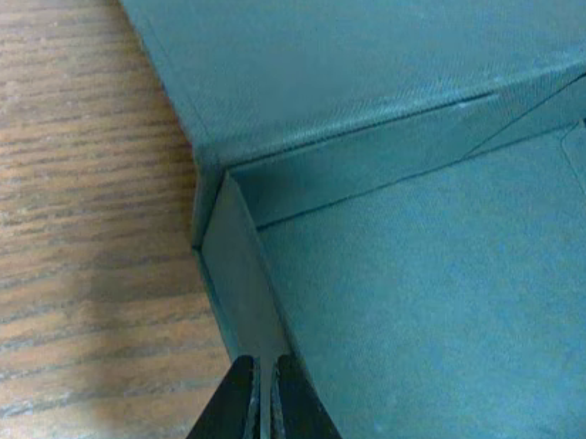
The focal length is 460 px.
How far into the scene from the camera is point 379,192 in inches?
7.63

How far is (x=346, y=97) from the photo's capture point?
0.374 feet

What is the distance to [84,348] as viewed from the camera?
0.503ft

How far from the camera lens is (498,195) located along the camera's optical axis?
0.687 feet

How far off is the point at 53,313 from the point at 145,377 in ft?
0.127

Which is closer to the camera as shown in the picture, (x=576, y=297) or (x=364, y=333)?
(x=364, y=333)

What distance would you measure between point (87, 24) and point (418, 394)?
0.197m

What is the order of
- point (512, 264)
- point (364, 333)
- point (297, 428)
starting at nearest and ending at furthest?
point (297, 428)
point (364, 333)
point (512, 264)

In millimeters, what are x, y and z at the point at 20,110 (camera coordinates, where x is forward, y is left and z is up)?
(168, 104, 42)

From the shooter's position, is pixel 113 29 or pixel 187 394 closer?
pixel 187 394

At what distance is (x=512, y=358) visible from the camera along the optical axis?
0.629 feet

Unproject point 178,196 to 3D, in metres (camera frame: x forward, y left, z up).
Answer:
(0.175, 0.044, 0.009)

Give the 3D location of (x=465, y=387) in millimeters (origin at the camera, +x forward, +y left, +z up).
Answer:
(184, -67, -65)

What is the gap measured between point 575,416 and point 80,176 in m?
0.218

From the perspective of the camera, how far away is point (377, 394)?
0.174 metres

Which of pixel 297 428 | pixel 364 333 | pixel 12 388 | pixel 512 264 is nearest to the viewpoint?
pixel 297 428

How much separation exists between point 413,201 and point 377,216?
0.060 ft

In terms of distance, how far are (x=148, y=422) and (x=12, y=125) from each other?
119mm

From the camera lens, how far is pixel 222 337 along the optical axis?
0.539ft

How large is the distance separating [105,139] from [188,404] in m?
0.102

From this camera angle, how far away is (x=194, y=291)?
167 mm

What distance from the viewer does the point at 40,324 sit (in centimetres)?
15.2

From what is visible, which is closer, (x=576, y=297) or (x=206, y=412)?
(x=206, y=412)
